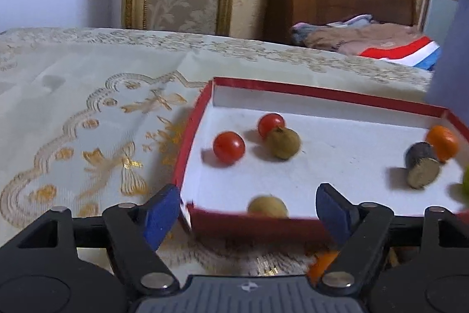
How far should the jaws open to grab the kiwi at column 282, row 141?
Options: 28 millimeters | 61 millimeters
28 millimeters

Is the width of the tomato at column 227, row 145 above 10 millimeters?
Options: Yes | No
Yes

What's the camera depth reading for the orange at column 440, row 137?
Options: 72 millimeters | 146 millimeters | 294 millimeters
294 millimeters

